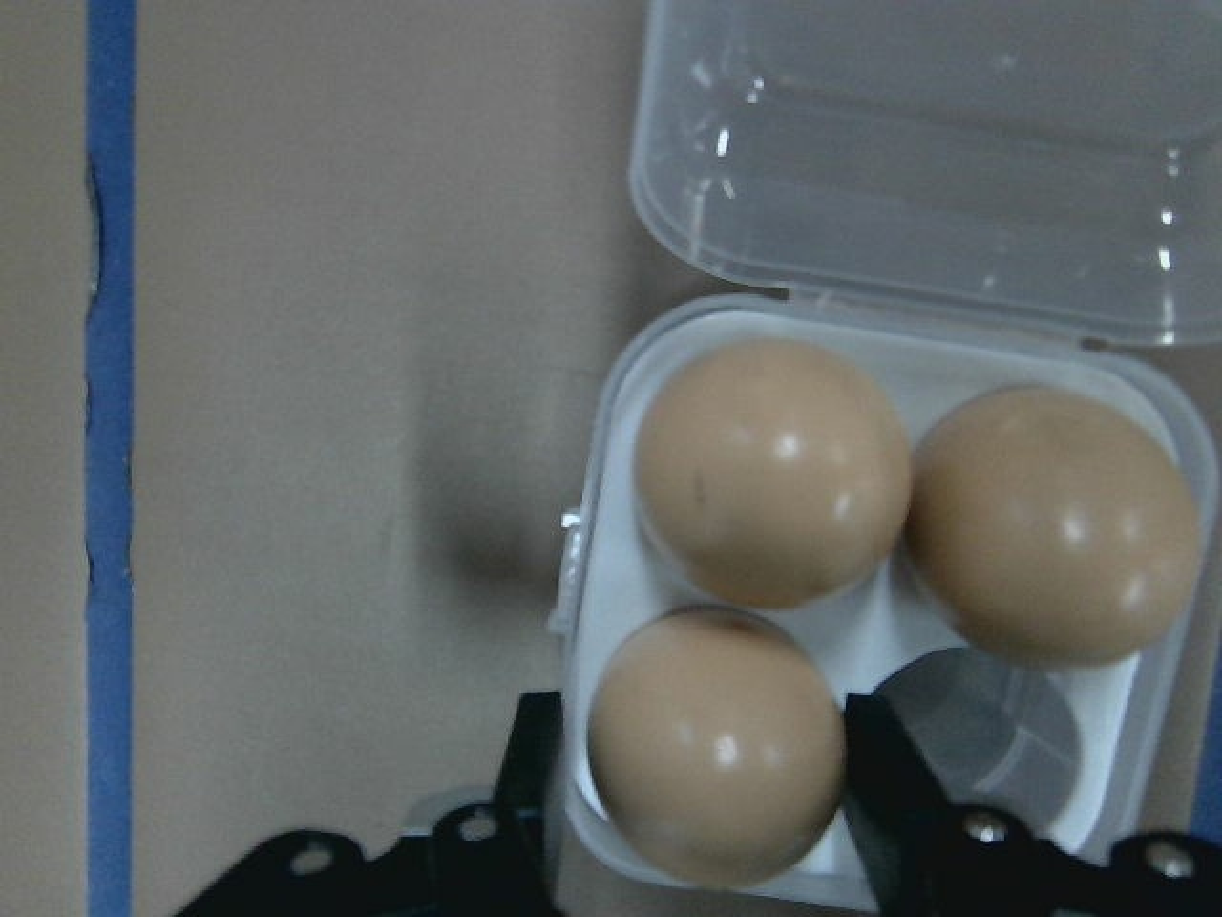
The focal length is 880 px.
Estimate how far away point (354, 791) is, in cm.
19.6
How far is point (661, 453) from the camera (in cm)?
13.3
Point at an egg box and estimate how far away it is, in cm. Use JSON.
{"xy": [965, 186], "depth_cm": 17.5}
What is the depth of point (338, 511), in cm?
18.8
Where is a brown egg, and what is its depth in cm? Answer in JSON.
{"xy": [715, 717], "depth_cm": 13.0}
